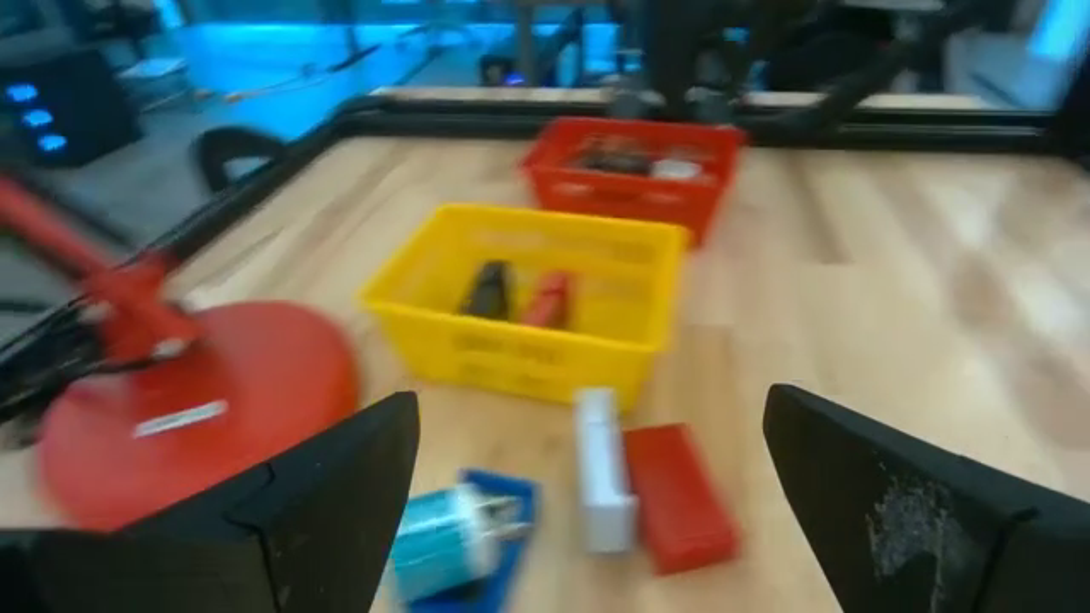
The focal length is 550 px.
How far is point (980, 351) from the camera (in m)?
0.310
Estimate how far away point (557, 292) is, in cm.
31.2
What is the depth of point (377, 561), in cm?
8.5
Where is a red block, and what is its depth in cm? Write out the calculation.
Location: (687, 525)
Endpoints: (668, 426), (696, 567)
Span in pixels = √((696 − 668)² + (567 − 426)²) = 144 px
True span ≈ 6.1 cm
Depth = focal length × true span ÷ span in pixels = 550 × 6.1 ÷ 144 = 23.3 cm
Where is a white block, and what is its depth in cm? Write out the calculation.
Location: (603, 474)
Endpoints: (600, 389), (612, 552)
Span in pixels = √((612 − 600)² + (552 − 389)²) = 163 px
True span ≈ 6.7 cm
Depth = focal length × true span ÷ span in pixels = 550 × 6.7 ÷ 163 = 22.6 cm
